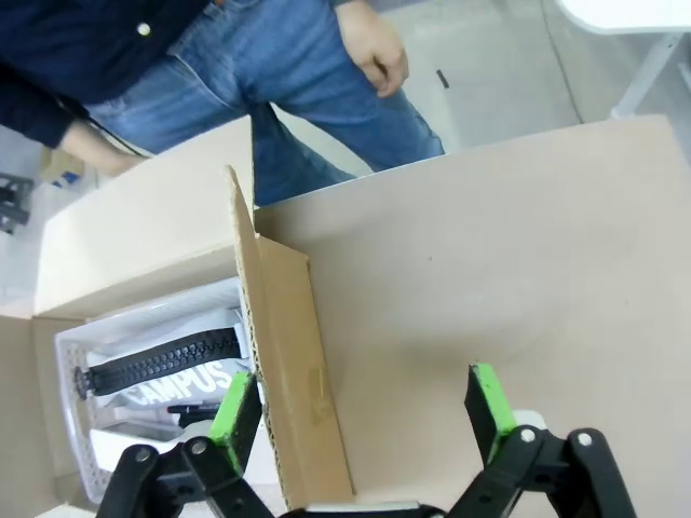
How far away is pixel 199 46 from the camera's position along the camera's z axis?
1.194 ft

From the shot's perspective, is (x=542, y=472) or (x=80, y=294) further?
(x=80, y=294)

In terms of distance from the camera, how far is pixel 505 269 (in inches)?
12.20

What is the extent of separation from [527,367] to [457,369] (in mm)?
59

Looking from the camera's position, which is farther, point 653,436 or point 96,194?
point 96,194

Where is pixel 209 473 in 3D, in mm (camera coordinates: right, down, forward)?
(-31, 49, 83)

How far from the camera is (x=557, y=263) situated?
0.975 ft

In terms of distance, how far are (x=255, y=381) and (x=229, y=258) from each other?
7.20 inches

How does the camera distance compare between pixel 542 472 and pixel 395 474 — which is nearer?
pixel 542 472

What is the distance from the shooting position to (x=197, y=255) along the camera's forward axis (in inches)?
11.38

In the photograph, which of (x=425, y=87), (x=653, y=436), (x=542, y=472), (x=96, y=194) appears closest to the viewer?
(x=542, y=472)

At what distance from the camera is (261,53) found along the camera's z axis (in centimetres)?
39.1

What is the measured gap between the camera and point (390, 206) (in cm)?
34.7

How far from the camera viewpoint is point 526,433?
89mm

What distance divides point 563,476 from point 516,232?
263 millimetres

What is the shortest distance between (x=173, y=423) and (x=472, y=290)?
295 millimetres

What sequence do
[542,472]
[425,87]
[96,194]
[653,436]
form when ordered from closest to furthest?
[542,472], [653,436], [96,194], [425,87]

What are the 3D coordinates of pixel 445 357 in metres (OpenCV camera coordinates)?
(0.088, 0.072, 0.313)

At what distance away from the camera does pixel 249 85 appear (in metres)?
0.427

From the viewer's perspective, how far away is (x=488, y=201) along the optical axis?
32.2cm

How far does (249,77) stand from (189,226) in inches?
8.76

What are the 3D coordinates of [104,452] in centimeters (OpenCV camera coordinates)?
(-23.5, 18.2, 31.6)

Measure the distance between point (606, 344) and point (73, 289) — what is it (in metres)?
0.495
